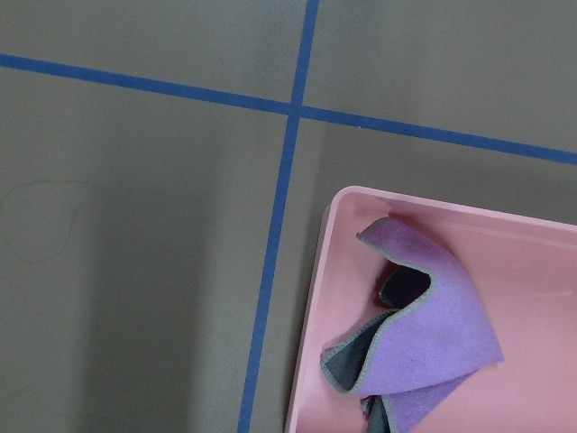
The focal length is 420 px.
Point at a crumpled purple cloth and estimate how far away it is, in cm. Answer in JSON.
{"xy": [433, 326], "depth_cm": 30.9}
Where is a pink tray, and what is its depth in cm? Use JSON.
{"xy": [311, 316], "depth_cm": 26.9}
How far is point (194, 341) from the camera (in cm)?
35.8
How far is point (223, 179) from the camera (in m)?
0.356
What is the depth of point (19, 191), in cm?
34.8
